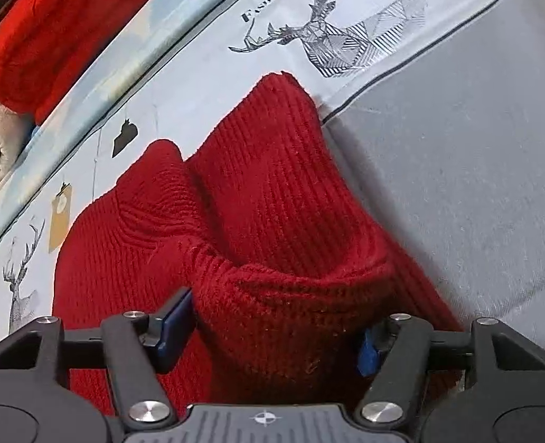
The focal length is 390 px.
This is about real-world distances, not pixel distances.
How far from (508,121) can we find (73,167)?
2.074 ft

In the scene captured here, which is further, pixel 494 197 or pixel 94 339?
pixel 494 197

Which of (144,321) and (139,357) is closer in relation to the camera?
(139,357)

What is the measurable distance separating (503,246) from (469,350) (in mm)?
132

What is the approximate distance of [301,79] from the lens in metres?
0.352

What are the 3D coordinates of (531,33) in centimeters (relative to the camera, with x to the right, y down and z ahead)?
(19.1, -13.6, 22.0)

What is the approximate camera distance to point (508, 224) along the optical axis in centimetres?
18.8

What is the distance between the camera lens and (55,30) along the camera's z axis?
69.7cm

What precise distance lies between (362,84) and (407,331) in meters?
0.257

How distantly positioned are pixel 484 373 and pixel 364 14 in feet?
1.194

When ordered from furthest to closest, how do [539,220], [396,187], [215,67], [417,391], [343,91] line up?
[215,67]
[343,91]
[396,187]
[539,220]
[417,391]

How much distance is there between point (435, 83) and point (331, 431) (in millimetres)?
266

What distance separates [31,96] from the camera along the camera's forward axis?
2.617 feet

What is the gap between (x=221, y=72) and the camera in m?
0.447

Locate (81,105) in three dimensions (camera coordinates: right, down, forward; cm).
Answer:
(-37.6, -22.5, 69.0)

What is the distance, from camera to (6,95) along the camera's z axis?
0.761 m

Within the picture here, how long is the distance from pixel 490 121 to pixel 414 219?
0.270 feet

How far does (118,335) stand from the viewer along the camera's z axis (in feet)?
0.279

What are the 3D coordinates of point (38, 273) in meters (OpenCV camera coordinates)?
(-0.368, 0.084, 0.540)

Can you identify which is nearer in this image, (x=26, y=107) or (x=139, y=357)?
(x=139, y=357)

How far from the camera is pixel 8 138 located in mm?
823

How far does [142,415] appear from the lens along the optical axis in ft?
0.187

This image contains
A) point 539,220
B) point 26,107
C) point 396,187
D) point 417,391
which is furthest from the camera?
point 26,107
